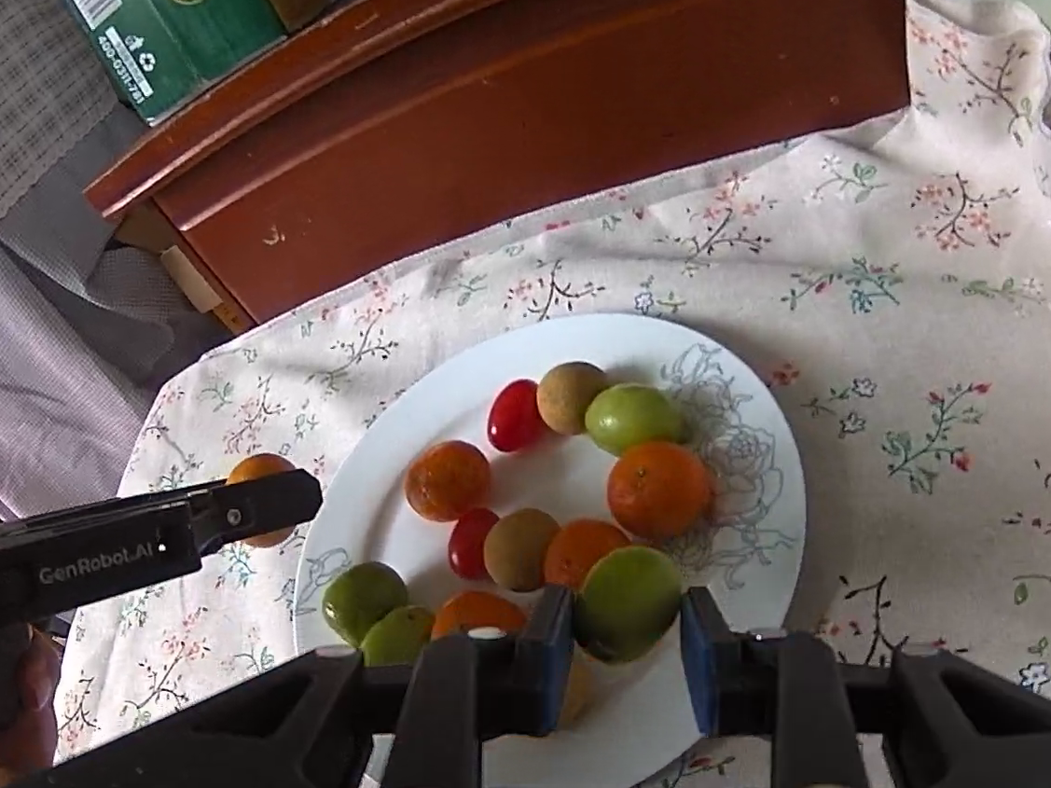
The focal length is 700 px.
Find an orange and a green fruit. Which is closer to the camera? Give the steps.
Orange: pixel (656, 483), depth ≈ 21.7 cm
Green fruit: pixel (629, 593), depth ≈ 13.5 cm
Comparison: 13.5 < 21.7
Closer to the camera: green fruit
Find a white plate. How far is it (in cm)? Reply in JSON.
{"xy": [640, 724], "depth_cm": 19.2}
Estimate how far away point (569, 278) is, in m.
0.322
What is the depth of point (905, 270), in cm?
27.2
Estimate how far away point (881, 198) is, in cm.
29.3
